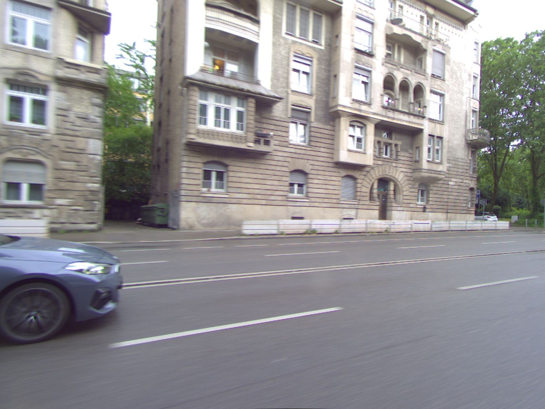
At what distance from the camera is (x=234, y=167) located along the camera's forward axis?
1999cm

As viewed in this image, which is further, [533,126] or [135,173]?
[533,126]

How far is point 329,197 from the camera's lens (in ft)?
76.1

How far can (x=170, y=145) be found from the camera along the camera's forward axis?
2167 centimetres

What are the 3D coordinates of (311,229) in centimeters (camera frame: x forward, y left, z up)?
(1932, -226, -137)

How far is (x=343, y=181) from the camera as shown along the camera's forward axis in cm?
2411

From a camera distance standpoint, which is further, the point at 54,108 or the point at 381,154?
the point at 381,154

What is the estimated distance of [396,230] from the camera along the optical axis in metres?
22.2

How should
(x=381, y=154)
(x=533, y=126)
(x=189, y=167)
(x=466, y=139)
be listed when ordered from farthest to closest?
(x=533, y=126) → (x=466, y=139) → (x=381, y=154) → (x=189, y=167)

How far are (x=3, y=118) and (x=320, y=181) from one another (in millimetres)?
16812

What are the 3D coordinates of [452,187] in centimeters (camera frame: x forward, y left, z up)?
(2935, -1624, 151)

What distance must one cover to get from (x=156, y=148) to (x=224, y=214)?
34.0 ft

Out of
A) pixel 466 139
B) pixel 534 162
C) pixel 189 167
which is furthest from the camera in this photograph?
pixel 534 162

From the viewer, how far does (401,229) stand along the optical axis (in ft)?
73.6

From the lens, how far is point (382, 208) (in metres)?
26.3

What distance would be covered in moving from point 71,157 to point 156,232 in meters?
5.10

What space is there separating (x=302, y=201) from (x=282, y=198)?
4.78 ft

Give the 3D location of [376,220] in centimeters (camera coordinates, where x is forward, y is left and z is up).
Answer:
(2166, -689, -100)

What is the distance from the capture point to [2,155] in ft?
50.3

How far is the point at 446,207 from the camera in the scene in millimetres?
29003

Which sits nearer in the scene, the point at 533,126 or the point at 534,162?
the point at 533,126

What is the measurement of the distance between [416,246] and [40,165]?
16939mm

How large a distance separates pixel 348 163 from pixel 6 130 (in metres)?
19.0
